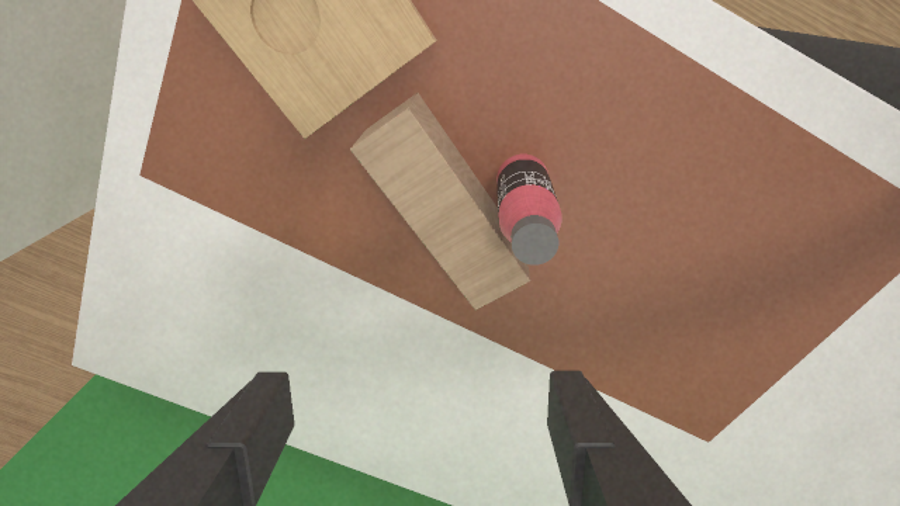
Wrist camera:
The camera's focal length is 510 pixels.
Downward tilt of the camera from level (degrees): 62
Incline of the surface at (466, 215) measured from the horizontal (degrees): 0
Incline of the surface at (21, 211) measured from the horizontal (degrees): 90
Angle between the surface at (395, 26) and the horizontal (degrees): 0
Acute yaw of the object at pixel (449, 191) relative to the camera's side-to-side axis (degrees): 55
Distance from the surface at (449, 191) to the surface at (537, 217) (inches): 3.2
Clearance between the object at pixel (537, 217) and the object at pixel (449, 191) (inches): 0.4
